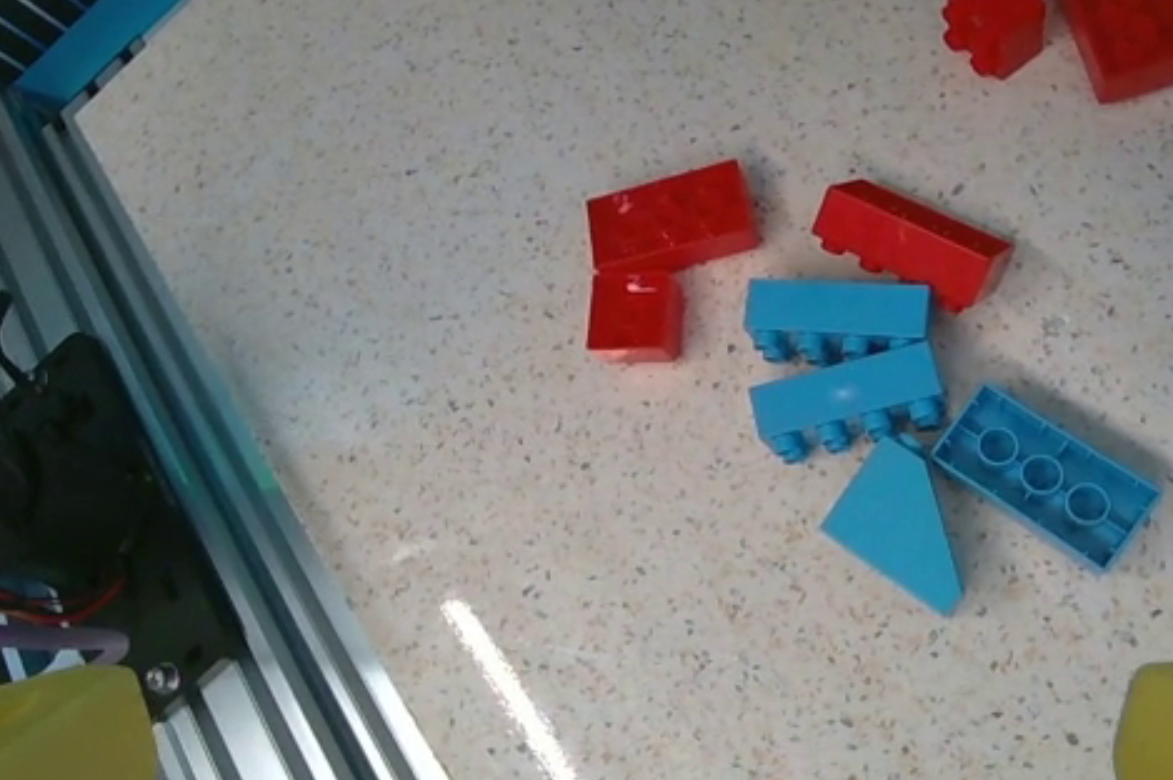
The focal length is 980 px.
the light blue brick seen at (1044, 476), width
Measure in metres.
0.032 m
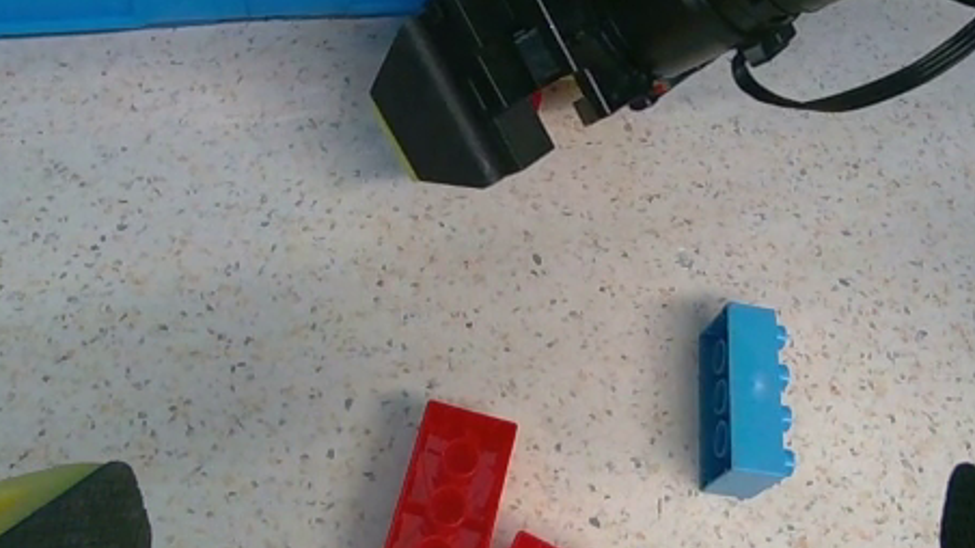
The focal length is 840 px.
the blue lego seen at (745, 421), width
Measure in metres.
0.031 m
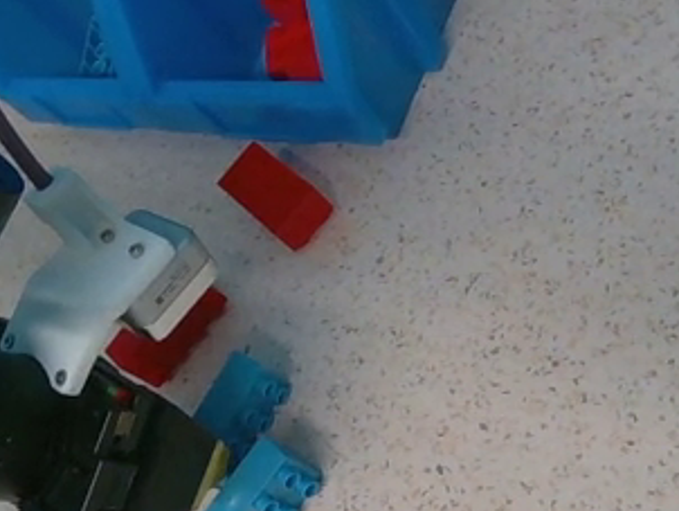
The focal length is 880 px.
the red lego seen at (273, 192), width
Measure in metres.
0.032 m
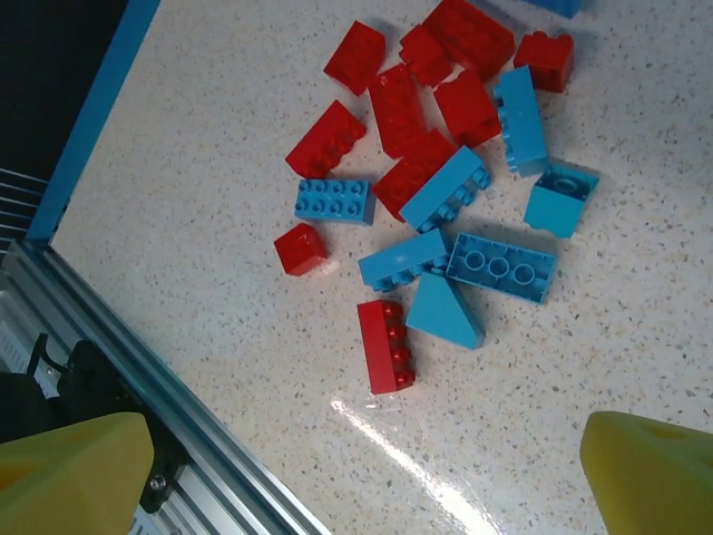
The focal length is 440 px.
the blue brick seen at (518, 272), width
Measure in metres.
0.030 m
